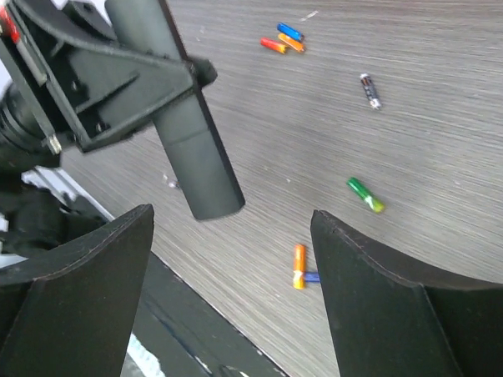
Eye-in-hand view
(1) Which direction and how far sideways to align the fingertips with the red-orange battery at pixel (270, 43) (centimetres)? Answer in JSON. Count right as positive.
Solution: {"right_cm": 4.4}
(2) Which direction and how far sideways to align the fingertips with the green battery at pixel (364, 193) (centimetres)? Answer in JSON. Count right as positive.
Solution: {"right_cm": 12.4}
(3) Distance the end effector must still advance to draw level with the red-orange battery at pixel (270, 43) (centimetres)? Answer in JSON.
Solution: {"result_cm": 31.8}
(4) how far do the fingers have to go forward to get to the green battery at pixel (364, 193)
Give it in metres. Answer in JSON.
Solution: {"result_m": 0.105}
